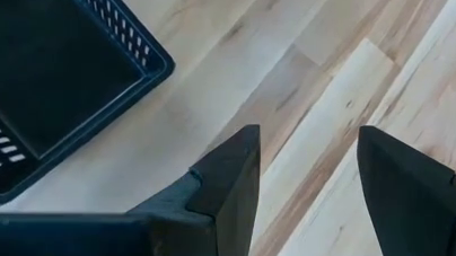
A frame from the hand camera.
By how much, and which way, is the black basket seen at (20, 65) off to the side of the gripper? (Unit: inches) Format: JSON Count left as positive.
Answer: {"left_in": 7}
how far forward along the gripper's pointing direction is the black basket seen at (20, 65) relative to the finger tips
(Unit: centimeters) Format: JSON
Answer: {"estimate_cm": 13}
